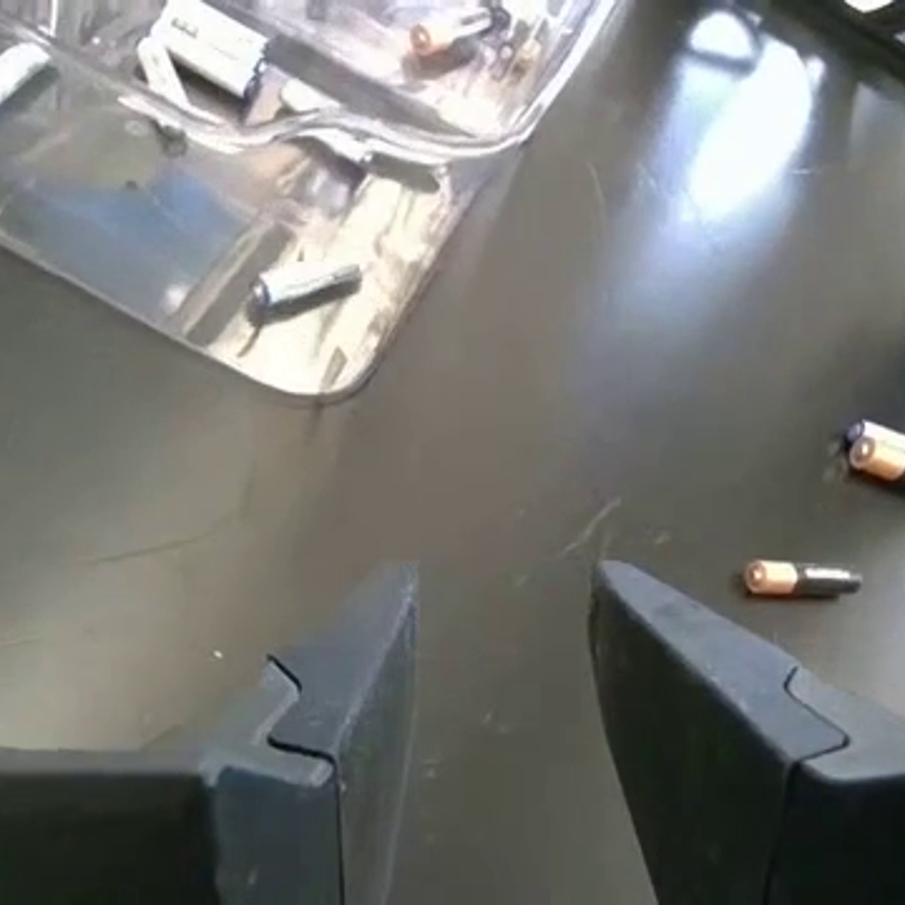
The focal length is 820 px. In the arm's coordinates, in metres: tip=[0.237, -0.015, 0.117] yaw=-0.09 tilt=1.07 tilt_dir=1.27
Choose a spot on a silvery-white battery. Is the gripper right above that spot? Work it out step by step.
Silvery-white battery: at (21, 61)
Spot straight below the gripper: (310, 816)
Gap right in the image: about -0.130 m
Gap up in the image: about 0.222 m
Image right, in the arm's axes = (cos(yaw), sin(yaw)) = (cos(-0.09), sin(-0.09)) = (0.996, -0.090)
Image up, in the arm's axes = (-sin(yaw), cos(yaw)) = (0.090, 0.996)
Move = gap right * image right + gap up * image up = -0.130 * (0.996, -0.090) + 0.222 * (0.090, 0.996) = (-0.110, 0.233) m
New position = tip + move = (0.237, -0.015) + (-0.110, 0.233) = (0.127, 0.218) m
Distance to move = sqrt((-0.110)^2 + 0.233^2) = 0.258 m
Lined up (within 0.02 m)? 0.258 >= 0.02, so no
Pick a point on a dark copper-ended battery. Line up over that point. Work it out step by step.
Dark copper-ended battery: at (881, 461)
Spot straight below the gripper: (310, 816)
Gap right in the image: about 0.206 m
Gap up in the image: about 0.145 m
Image right, in the arm's axes = (cos(yaw), sin(yaw)) = (cos(-0.09), sin(-0.09)) = (0.996, -0.090)
Image up, in the arm's axes = (-sin(yaw), cos(yaw)) = (0.090, 0.996)
Move = gap right * image right + gap up * image up = 0.206 * (0.996, -0.090) + 0.145 * (0.090, 0.996) = (0.218, 0.126) m
New position = tip + move = (0.237, -0.015) + (0.218, 0.126) = (0.455, 0.111) m
Distance to move = sqrt(0.218^2 + 0.126^2) = 0.252 m
Already lined up (within 0.02 m)? 0.252 >= 0.02, so no
